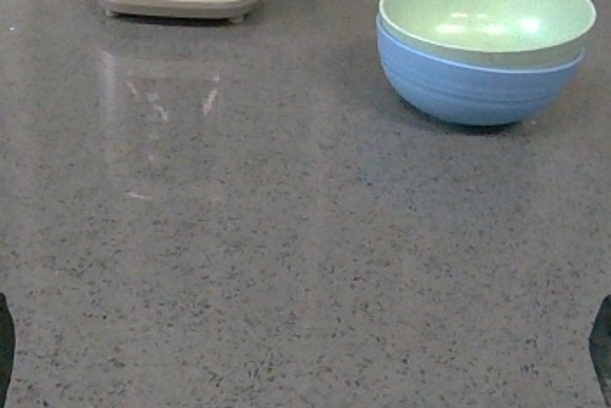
How far in front of the tool tip does the blue bowl at (458,93) sit along the gripper's pointing direction, ignoring sideways offset?
A) 31 cm
B) 46 cm
A
Sideways adjustment for the blue bowl at (458,93)?
A) right: 13 cm
B) left: 13 cm
A
